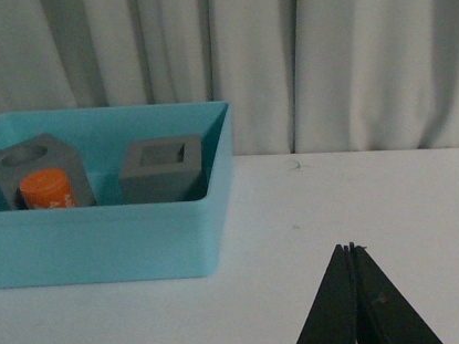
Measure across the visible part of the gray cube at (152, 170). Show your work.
True size ~ 8.8 cm
Edges: (120, 174), (201, 166)
Size in the image = sqrt((201 - 120)**2 + (174 - 166)**2) = 81 px
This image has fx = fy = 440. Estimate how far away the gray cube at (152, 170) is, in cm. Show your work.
Depth = focal length * true size / size in the image = 440 * 8.8 / 81 = 47.8 cm
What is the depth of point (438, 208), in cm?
55.4
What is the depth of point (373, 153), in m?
0.675
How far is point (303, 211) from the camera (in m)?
0.556
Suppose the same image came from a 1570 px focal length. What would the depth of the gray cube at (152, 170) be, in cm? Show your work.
Depth = focal length * true size / size in the image = 1570 * 8.8 / 81 = 170.6 cm
